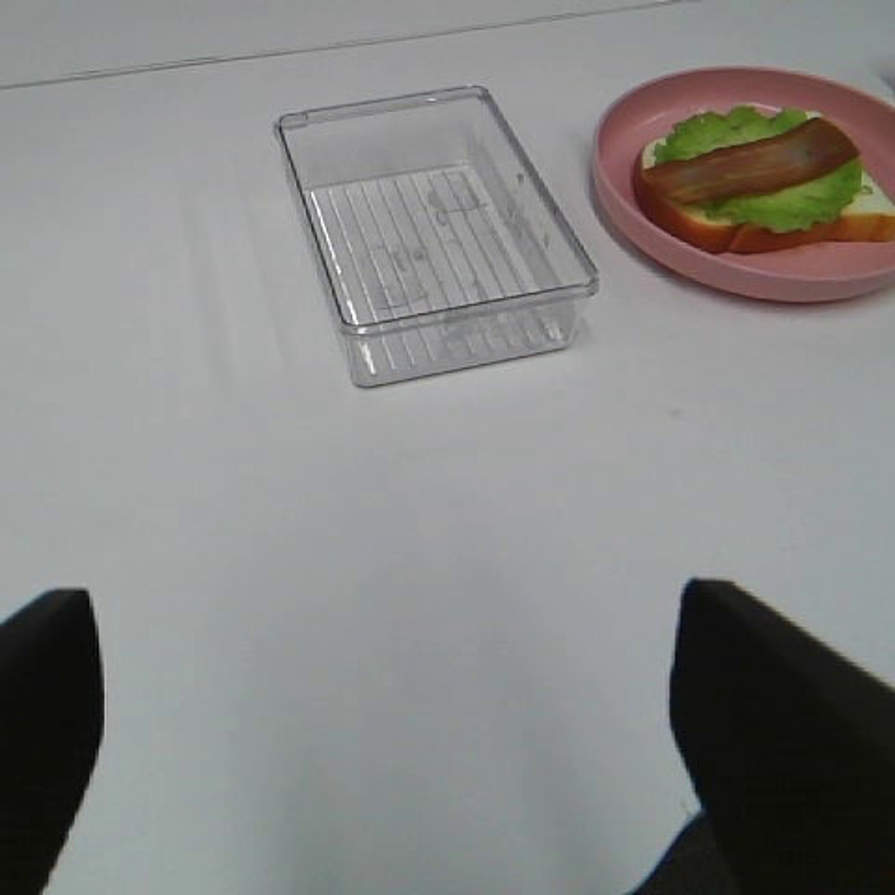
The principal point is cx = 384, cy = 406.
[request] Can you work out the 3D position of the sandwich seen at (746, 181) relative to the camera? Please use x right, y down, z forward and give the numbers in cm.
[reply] (21.0, -13.0, 53.6)
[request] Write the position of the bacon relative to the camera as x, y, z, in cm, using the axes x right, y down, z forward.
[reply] (24.2, -14.7, 54.6)
